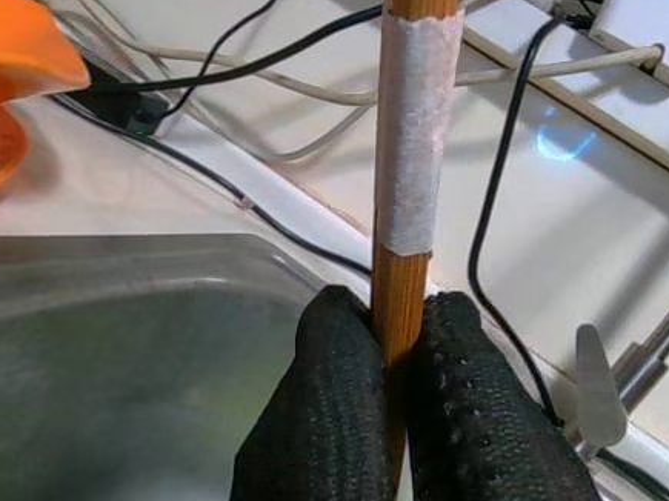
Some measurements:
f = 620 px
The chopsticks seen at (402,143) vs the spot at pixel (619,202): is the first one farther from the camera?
no

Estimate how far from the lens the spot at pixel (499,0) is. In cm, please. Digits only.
43.1

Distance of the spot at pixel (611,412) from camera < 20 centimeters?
no

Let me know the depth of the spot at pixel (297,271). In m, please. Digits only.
0.416

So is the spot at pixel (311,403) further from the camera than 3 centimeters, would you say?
yes

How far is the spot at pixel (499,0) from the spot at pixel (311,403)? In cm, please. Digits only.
42.6

